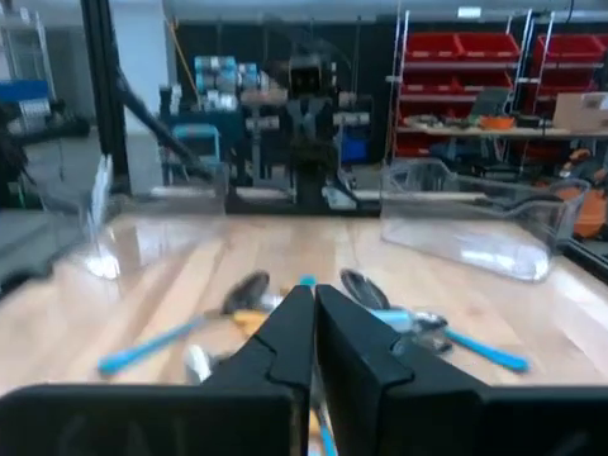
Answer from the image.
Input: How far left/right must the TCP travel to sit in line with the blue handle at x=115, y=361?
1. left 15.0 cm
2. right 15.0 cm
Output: 1. left 15.0 cm
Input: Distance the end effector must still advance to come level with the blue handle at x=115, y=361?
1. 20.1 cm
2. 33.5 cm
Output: 1. 20.1 cm
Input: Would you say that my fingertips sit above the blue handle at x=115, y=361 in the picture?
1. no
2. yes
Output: 2. yes
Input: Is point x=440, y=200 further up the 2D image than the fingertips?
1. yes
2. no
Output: 1. yes
